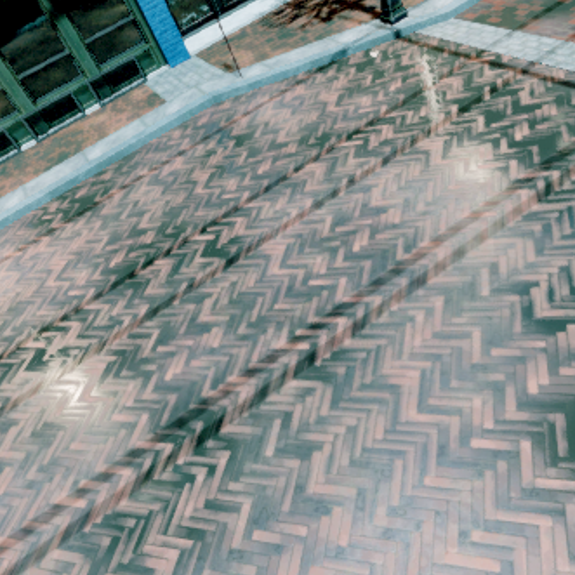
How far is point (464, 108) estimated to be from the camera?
7.47 m

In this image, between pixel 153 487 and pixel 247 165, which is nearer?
pixel 153 487

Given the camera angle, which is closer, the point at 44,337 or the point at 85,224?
the point at 44,337

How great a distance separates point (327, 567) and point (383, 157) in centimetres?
505

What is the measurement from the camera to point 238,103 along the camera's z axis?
9.97 meters

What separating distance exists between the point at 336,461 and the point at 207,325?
2.30 meters

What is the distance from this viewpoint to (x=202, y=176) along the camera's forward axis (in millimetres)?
8582

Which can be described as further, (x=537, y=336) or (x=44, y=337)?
(x=44, y=337)

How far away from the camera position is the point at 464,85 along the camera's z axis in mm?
7858

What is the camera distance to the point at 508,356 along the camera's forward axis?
15.6 feet

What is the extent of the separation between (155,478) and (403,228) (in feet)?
12.0

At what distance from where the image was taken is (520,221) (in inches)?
226

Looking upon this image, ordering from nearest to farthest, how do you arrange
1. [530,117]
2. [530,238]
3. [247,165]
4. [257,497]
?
[257,497]
[530,238]
[530,117]
[247,165]

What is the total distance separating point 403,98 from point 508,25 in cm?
226

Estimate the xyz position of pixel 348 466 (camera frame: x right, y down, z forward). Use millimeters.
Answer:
(494, 1439, 4578)

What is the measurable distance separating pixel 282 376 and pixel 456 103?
4.73m

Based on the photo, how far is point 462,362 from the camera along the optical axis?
486cm

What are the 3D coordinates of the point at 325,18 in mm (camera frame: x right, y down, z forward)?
(784, -5522, 11097)

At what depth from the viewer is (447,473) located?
14.0 ft

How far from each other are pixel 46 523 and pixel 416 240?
4.57m

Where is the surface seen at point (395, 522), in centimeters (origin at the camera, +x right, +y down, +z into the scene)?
(79, 171, 416)

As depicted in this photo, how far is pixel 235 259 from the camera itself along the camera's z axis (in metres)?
6.89

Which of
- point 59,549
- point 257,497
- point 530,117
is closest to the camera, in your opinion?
point 257,497
